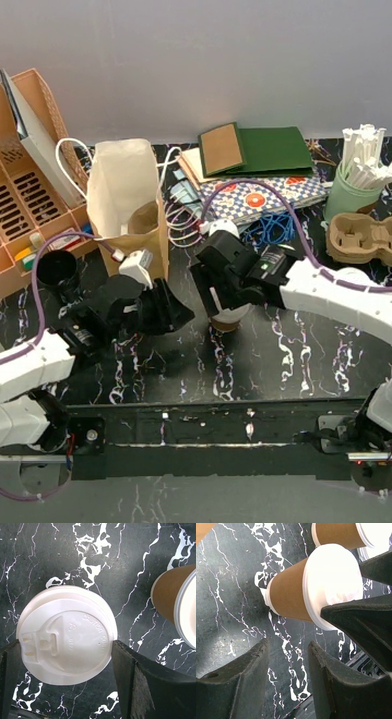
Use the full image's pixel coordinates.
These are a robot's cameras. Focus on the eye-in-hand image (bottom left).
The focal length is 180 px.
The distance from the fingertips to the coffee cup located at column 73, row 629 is 18 mm.
